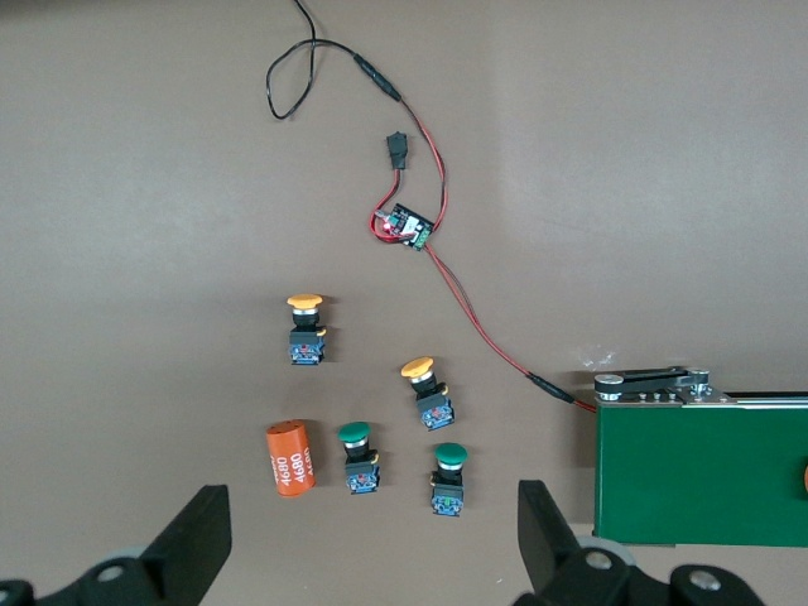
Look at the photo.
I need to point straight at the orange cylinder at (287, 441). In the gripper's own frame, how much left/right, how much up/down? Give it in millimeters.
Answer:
130 millimeters to the left; 126 millimeters down
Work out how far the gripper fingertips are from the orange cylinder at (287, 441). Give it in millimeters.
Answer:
432 millimeters
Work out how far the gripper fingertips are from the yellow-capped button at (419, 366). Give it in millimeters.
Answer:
387 millimeters
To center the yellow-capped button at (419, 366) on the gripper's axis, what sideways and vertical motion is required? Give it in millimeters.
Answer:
23 millimeters to the right; 37 millimeters down
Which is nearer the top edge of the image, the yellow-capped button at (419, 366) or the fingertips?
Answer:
the yellow-capped button at (419, 366)
